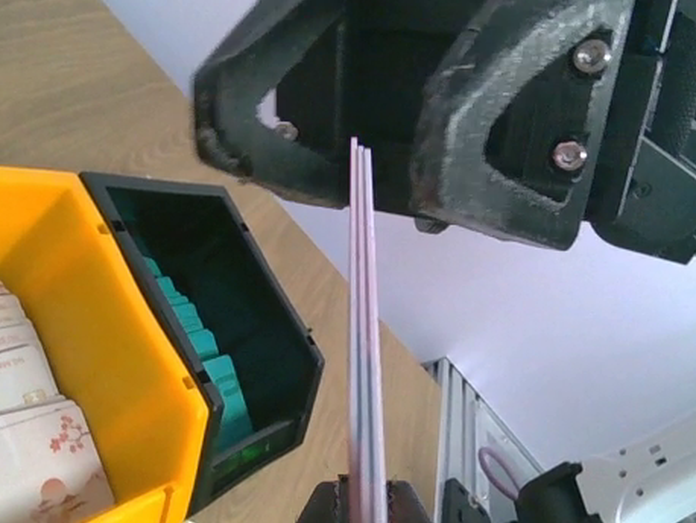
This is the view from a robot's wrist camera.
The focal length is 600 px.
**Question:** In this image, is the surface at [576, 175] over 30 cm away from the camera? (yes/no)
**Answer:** no

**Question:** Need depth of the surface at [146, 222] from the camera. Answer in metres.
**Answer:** About 0.381 m.

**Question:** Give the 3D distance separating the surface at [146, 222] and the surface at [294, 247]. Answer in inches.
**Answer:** The distance is about 10.2 in.

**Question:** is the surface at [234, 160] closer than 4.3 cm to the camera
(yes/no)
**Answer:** no

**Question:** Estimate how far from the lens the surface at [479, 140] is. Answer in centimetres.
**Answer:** The depth is 9.6 cm.

